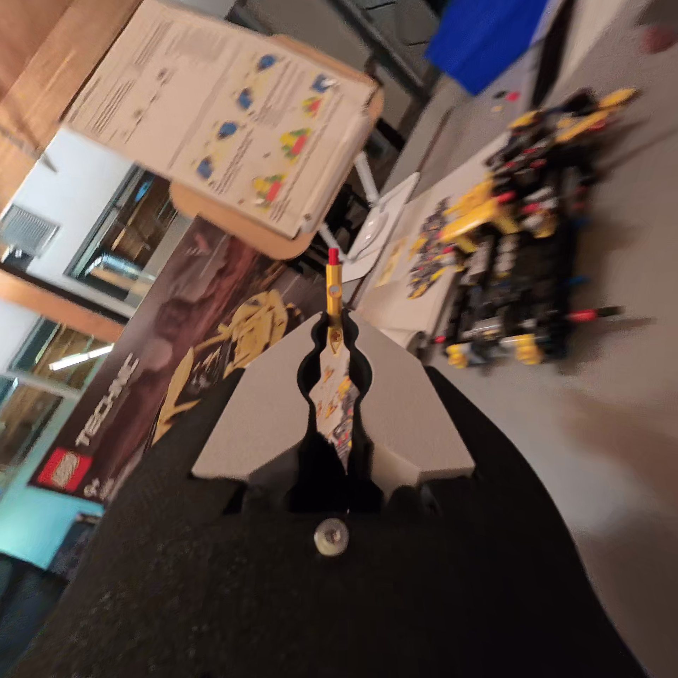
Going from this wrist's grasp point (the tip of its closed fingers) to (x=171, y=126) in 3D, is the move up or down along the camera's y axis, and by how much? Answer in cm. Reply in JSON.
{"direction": "up", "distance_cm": 32.6}

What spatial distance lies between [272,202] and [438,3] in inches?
238.54

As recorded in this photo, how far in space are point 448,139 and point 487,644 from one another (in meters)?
0.597

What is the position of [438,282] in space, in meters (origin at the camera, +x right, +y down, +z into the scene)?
(0.103, -0.058, 0.294)

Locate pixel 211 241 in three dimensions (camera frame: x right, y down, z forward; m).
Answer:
(-0.175, -0.134, 0.389)

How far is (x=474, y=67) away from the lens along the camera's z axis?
0.423m

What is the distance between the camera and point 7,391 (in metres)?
3.051

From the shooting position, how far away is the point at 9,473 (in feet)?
10.548

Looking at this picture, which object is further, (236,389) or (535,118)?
(535,118)

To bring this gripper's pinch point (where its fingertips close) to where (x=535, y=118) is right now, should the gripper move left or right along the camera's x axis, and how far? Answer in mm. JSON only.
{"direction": "right", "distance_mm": 171}

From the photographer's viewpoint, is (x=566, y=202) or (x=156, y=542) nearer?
(x=156, y=542)

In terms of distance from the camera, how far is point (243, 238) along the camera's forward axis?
0.440m

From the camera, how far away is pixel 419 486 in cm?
6.2

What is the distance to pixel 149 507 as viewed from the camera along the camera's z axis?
5.7cm

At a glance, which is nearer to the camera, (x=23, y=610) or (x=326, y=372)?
(x=326, y=372)

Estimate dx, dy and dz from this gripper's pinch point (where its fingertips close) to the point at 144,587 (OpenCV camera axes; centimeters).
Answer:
(-3.0, 5.3, -10.9)

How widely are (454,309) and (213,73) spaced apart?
0.559 metres

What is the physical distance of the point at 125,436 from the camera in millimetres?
351

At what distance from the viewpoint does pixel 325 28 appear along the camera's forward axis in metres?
3.759

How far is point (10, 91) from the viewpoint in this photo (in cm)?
267.4

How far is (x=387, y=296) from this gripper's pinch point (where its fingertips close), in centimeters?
23.9

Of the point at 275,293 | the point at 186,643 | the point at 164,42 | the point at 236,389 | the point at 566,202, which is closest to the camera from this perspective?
the point at 186,643

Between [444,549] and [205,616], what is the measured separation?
0.038m

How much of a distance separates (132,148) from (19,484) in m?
4.703

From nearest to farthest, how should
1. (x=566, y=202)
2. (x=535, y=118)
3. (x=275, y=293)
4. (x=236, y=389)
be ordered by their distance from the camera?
(x=236, y=389) < (x=566, y=202) < (x=535, y=118) < (x=275, y=293)

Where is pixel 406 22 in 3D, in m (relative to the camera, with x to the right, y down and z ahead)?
(0.966, -4.541, 4.084)

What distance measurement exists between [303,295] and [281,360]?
348 millimetres
